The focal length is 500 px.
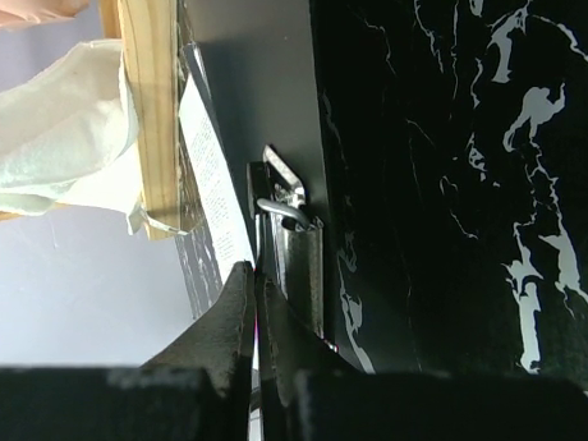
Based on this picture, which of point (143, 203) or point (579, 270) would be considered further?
point (143, 203)

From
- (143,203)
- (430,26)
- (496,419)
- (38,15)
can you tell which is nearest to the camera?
(496,419)

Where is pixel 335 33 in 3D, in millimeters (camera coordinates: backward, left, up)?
(-206, -17, 77)

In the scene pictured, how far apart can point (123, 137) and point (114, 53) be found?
0.314 ft

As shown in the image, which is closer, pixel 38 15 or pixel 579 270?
pixel 579 270

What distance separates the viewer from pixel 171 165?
661 mm

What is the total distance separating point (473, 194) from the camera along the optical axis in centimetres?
15.5

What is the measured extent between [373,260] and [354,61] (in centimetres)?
8.5

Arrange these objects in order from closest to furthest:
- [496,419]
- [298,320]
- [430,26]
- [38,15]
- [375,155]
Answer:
[496,419]
[298,320]
[430,26]
[375,155]
[38,15]

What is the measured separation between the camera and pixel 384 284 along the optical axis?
0.22m

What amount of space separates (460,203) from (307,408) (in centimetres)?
13.8

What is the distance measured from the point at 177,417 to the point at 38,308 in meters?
0.99

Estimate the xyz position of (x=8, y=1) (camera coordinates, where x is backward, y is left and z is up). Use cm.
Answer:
(-56.7, 34.0, 26.0)

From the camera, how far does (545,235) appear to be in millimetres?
134

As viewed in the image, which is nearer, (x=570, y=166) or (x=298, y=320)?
(x=298, y=320)

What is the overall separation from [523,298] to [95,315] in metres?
0.92

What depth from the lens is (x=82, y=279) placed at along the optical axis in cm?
91.7

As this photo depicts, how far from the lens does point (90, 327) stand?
93.0 cm

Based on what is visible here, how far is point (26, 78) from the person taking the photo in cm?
85.0

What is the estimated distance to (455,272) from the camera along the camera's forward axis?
173 millimetres

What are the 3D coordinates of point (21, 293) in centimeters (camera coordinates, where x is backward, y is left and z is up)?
(-88.3, 49.9, -13.4)

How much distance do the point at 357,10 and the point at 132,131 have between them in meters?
0.42

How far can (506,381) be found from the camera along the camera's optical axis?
0.04 m
